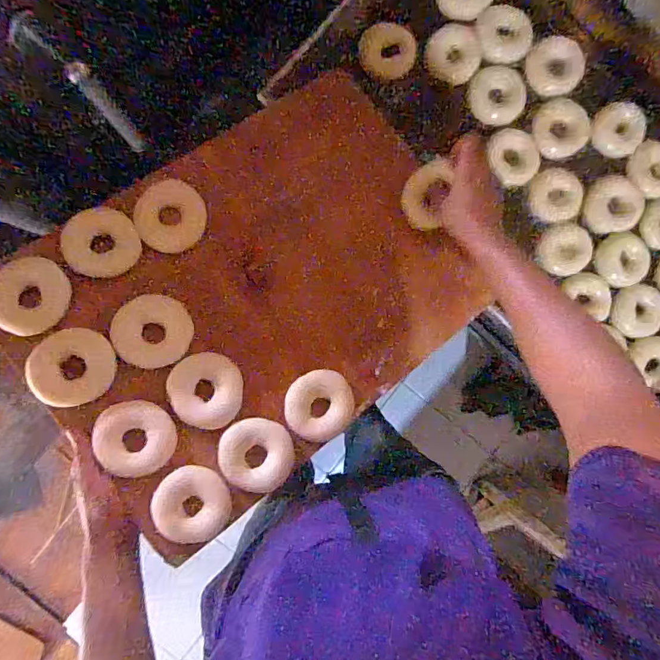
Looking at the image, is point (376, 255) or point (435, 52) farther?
point (435, 52)

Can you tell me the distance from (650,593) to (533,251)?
0.593 meters

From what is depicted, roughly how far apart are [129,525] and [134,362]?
0.195m

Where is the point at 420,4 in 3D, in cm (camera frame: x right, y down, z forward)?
(14.8, -53.1, 77.6)

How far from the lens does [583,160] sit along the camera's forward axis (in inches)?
32.84

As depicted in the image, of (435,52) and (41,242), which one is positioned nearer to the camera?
(41,242)

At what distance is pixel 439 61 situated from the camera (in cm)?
80.9

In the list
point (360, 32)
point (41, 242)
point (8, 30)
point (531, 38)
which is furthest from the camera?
point (531, 38)

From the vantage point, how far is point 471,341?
2.110 ft

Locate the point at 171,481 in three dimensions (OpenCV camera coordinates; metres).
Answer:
(-0.192, 0.185, 0.545)

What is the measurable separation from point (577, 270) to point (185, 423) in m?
0.701

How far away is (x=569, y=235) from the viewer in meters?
0.810

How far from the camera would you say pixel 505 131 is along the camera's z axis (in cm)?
81.5

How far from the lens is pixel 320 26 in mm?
705

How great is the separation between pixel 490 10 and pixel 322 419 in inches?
29.83

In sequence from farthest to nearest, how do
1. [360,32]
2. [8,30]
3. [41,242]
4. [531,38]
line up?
1. [531,38]
2. [360,32]
3. [41,242]
4. [8,30]

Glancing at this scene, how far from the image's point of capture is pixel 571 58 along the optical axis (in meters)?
0.822

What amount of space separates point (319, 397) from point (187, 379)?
6.69 inches

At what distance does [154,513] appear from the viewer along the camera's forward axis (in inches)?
20.99

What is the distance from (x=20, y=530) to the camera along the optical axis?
2.631ft

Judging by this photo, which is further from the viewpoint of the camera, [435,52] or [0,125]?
[435,52]

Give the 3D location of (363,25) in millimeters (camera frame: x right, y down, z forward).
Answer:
(51, -477, 743)

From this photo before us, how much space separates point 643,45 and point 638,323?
0.466 m
